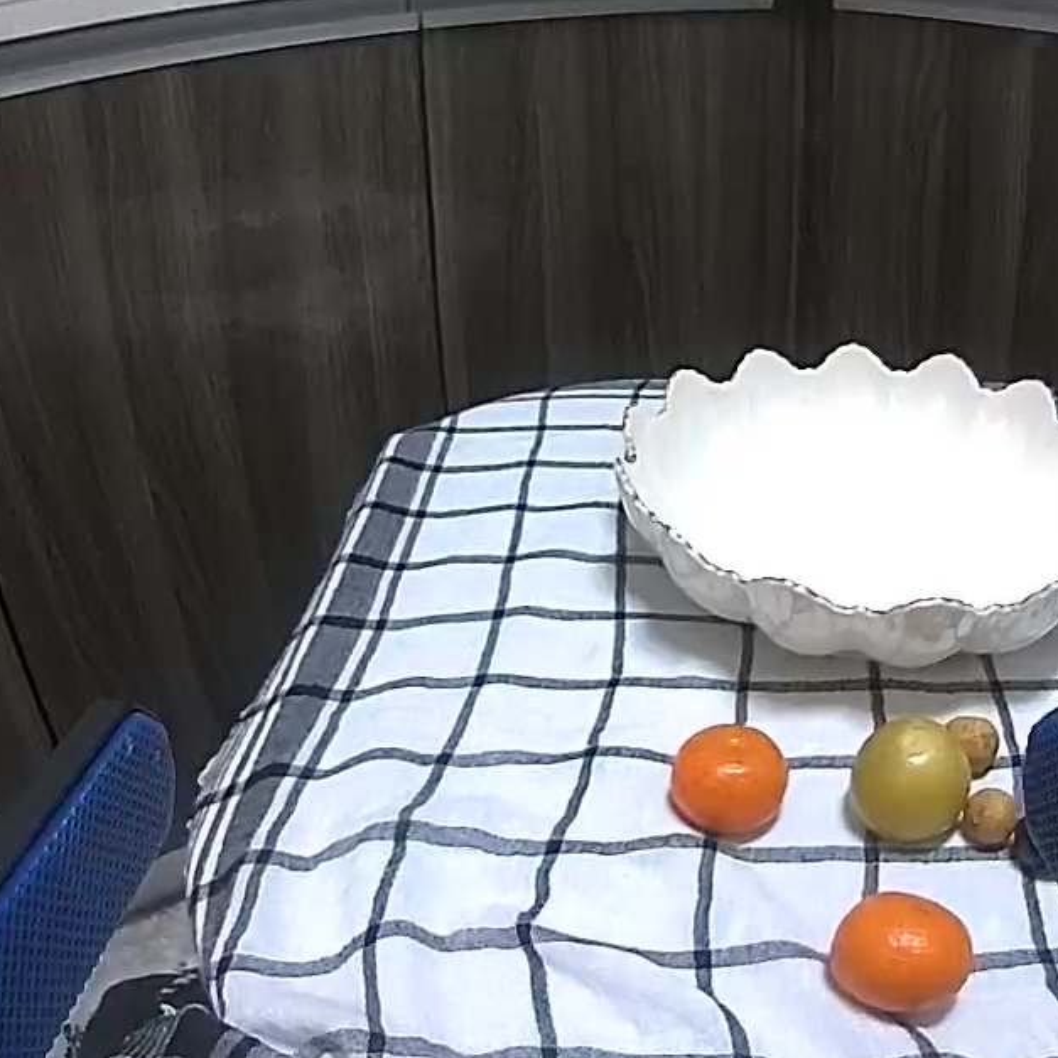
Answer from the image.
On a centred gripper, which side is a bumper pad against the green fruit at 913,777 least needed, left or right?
left
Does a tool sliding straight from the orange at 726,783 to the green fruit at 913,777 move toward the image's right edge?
yes
